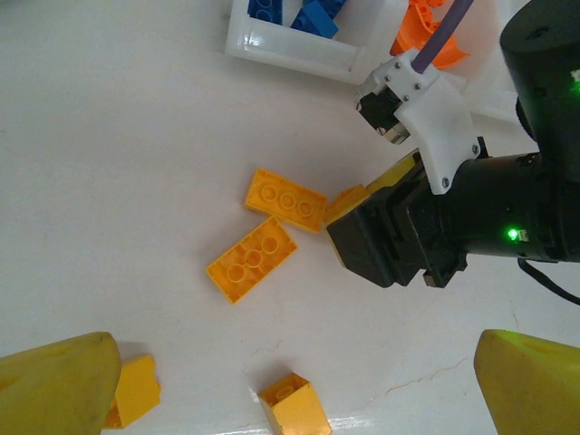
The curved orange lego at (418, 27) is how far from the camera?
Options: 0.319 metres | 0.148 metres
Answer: 0.319 metres
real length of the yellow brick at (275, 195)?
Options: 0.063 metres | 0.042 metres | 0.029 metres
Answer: 0.063 metres
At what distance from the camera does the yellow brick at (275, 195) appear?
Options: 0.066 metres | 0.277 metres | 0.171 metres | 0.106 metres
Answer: 0.277 metres
